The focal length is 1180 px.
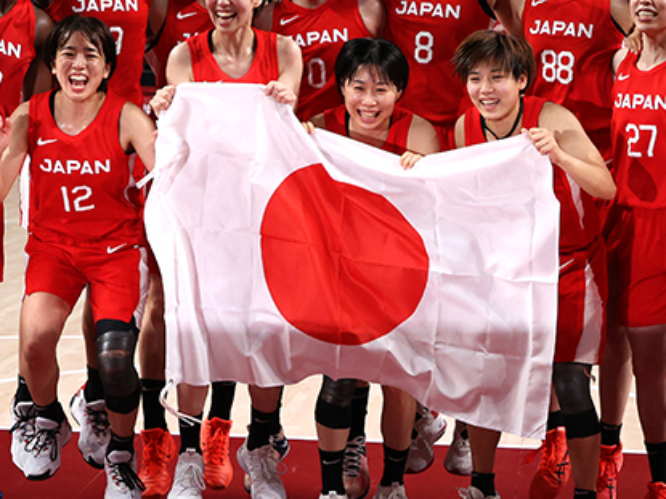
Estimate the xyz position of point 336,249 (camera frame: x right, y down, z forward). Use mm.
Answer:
(10, 0, 3707)

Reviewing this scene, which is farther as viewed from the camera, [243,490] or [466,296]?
[243,490]

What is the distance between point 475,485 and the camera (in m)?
3.89

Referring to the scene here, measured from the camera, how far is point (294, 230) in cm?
372

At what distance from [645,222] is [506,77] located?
2.06ft

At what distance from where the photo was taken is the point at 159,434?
4105 mm

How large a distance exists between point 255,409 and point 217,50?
1.24m

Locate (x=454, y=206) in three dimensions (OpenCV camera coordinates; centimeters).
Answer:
(38, -14, 370)

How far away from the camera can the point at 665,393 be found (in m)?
3.77

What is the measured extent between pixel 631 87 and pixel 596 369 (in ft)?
9.96

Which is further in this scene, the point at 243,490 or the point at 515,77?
the point at 243,490

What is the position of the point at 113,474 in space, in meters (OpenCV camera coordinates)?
(-0.72, 0.73, 3.88)

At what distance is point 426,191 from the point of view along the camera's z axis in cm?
371

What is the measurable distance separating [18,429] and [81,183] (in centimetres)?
84

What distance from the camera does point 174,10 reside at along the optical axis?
4470mm

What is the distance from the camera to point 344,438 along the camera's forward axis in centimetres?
377

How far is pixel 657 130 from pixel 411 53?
1.04 meters

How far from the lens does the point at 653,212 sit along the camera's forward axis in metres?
3.64

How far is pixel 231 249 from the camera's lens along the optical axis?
12.3 feet

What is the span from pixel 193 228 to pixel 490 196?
0.94 meters
